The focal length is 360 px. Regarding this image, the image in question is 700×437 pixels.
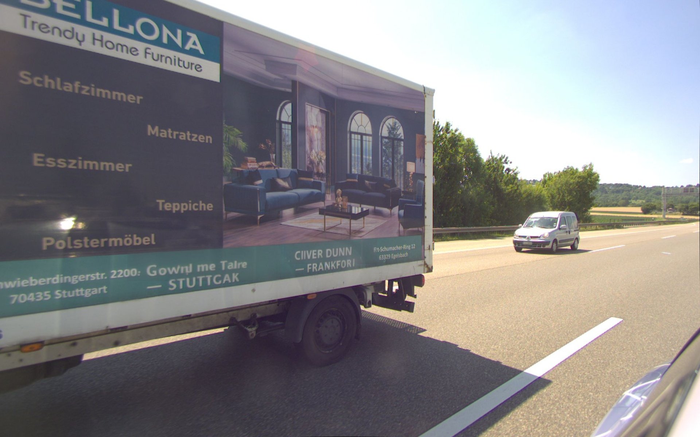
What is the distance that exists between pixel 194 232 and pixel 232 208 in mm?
337

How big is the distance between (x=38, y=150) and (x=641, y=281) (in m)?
10.8

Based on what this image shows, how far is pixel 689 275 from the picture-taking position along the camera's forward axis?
30.3 ft

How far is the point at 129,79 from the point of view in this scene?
2.35 meters

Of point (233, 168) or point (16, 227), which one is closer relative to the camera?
point (16, 227)

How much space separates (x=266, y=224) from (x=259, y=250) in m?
0.22

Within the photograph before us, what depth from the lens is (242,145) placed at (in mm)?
2882

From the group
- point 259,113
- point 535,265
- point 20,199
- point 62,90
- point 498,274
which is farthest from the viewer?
point 535,265

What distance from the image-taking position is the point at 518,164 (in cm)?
3939

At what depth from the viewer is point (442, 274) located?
9.06m

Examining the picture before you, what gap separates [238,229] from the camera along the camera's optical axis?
9.38 feet

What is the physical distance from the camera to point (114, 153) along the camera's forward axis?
7.57 ft

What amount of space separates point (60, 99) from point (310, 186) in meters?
1.87

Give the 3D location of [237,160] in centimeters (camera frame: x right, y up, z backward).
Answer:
(-85, 41, -285)

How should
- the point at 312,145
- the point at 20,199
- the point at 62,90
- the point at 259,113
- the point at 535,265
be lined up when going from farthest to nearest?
the point at 535,265
the point at 312,145
the point at 259,113
the point at 62,90
the point at 20,199

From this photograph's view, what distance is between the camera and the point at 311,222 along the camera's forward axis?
130 inches

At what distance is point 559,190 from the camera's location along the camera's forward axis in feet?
157

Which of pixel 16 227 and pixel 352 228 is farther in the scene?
pixel 352 228

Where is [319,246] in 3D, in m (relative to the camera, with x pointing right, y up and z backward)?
(-0.24, -0.29, -3.36)

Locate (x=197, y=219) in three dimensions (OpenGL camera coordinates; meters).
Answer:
(-1.08, -0.04, -2.65)

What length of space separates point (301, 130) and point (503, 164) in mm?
36232

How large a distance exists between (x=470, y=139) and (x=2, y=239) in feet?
108
